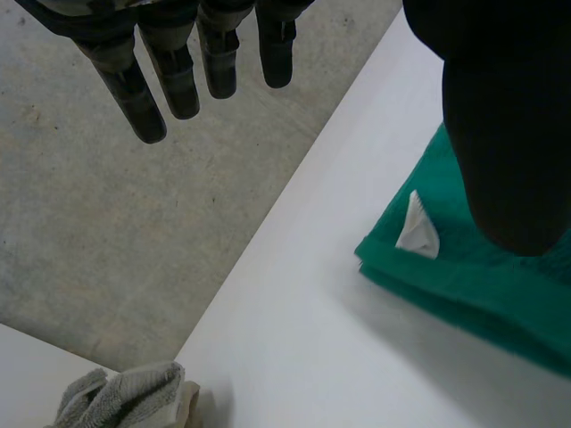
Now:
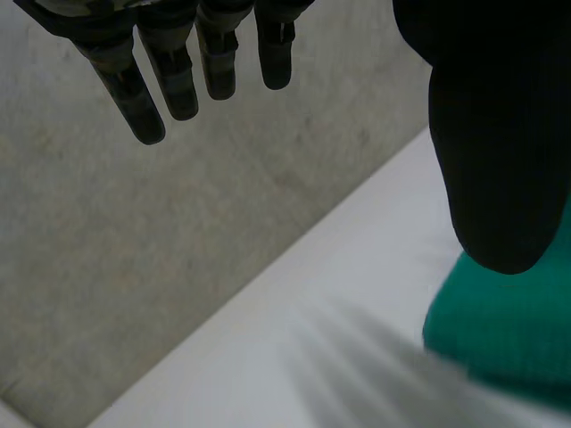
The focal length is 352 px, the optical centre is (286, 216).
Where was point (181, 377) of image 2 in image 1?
[239, 295]
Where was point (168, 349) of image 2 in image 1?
[219, 282]
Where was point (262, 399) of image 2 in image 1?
[319, 274]
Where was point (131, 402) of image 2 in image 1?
[202, 332]
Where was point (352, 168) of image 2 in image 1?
[345, 60]
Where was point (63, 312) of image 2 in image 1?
[114, 273]
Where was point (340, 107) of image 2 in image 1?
out of view
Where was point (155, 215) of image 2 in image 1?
[166, 160]
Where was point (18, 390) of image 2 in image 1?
[102, 349]
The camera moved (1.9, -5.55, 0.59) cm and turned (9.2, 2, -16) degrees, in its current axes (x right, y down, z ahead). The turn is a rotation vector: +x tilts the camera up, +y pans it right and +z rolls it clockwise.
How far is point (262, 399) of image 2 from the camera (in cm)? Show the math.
In image 1: (319, 274)
Lens distortion: small
With the camera's turn undone = (319, 274) rotated by (-9.2, -2, 16) degrees = (282, 339)
Parallax in y = 339 - 399 = -60 px
Pixels from centre = 339 - 216 = 123 px
Depth = (focal length * move down - pixels from centre * move ahead) / parallax = (352 * (-5.55) - 123 * 0.59) / (-60) = (-1953.6 - 72.57) / (-60) = -2026.17 / (-60) = 33.8 cm
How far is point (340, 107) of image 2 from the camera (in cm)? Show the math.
In image 1: out of view, so can't triangulate
Depth ~ 69.3 cm
